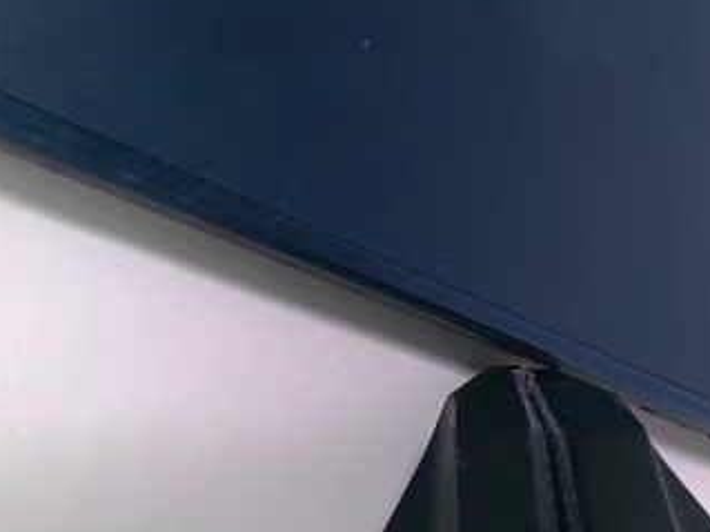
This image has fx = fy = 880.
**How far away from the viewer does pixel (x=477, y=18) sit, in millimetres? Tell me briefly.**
The depth of pixel (x=477, y=18) is 94 mm.

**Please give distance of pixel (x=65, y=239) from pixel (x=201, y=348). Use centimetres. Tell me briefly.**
Pixel (x=65, y=239) and pixel (x=201, y=348) sit about 1.6 cm from each other.

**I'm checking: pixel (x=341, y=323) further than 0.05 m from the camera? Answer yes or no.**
yes

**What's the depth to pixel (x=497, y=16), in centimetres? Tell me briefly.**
Measured from the camera, pixel (x=497, y=16) is 9.5 cm away.

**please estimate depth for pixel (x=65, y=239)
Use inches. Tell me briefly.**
Pixel (x=65, y=239) is at a depth of 3.4 in.

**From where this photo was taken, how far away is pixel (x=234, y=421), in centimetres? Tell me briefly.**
In this image, the depth of pixel (x=234, y=421) is roughly 8.9 cm.

